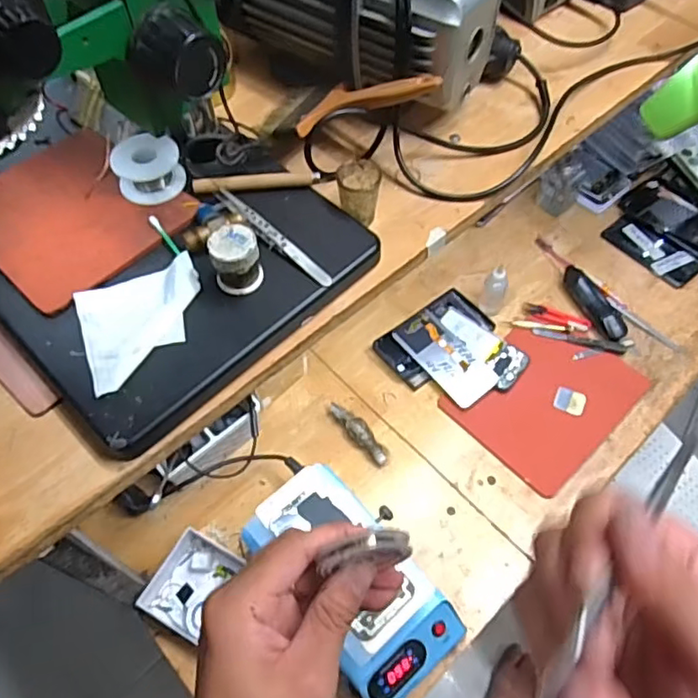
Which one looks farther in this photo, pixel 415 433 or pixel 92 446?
pixel 415 433

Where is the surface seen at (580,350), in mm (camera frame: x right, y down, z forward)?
(346, 2, 892)

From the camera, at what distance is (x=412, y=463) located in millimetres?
822

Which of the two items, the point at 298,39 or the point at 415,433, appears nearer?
the point at 298,39

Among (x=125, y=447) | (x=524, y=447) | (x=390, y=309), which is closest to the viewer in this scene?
(x=125, y=447)

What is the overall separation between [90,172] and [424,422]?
0.541 m

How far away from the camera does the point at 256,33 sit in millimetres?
571

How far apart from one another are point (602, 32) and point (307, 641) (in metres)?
0.663

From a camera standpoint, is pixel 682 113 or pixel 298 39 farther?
pixel 682 113

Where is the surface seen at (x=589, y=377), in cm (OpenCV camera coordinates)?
(35.1, 4.1, 87.4)

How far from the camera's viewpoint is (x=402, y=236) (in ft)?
1.667

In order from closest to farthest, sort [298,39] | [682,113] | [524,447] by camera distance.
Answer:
[298,39] < [682,113] < [524,447]

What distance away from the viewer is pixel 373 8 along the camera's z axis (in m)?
0.485

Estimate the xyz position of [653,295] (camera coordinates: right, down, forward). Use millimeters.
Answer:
(479, -84, 941)

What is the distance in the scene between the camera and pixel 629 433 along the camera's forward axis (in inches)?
32.78

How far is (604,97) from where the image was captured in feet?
1.958

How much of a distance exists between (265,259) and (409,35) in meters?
0.217

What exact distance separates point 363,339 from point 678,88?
0.509m

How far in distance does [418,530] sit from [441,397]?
192 mm

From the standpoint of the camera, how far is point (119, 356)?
1.383 feet

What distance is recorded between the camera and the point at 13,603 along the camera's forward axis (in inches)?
52.54

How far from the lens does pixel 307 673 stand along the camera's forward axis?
279 mm

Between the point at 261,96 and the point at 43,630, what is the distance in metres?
1.279
